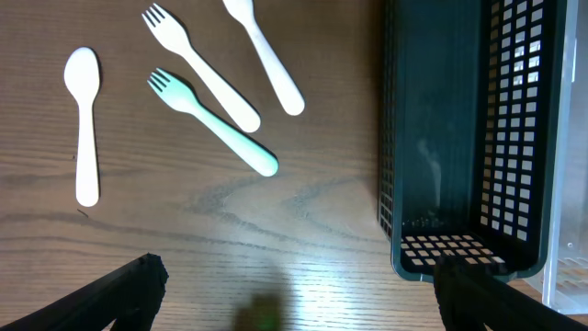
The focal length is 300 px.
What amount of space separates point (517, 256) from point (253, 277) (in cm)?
25.4

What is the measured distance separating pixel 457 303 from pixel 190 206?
11.07 inches

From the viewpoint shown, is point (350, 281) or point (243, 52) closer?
point (243, 52)

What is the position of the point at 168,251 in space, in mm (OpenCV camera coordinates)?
(-138, 92, 320)

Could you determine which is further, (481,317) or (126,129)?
(126,129)

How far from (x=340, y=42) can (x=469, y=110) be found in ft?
0.502

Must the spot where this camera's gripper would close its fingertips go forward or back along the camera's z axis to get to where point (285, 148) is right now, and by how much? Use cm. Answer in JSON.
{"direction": "forward", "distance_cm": 21.7}

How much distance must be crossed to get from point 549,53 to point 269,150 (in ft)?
0.816

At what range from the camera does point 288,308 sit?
33.0 centimetres

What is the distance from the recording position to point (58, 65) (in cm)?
29.7

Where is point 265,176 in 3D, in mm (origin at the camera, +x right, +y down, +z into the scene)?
(-33, 11, 315)

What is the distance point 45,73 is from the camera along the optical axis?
0.975 feet

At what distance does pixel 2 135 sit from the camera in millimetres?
302

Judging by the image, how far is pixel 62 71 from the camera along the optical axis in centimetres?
29.8

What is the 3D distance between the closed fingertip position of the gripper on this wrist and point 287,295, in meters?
0.258

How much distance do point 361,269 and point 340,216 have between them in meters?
0.065

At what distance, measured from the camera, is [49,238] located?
1.031ft

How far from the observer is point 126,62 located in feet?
0.979

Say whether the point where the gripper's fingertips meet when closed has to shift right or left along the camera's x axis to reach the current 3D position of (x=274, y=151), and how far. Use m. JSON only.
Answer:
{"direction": "left", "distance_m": 0.022}

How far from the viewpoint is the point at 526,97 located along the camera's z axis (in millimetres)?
249

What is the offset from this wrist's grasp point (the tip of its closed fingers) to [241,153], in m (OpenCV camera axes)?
(-0.056, -0.047, 0.213)

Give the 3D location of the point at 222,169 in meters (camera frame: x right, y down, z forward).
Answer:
(-0.077, 0.004, 0.312)

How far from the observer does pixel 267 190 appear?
316 mm

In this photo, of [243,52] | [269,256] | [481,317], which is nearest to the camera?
[481,317]

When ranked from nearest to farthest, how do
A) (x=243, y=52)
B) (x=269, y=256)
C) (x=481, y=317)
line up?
(x=481, y=317)
(x=243, y=52)
(x=269, y=256)

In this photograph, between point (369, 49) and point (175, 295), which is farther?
point (175, 295)

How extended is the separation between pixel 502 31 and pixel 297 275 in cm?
31.4
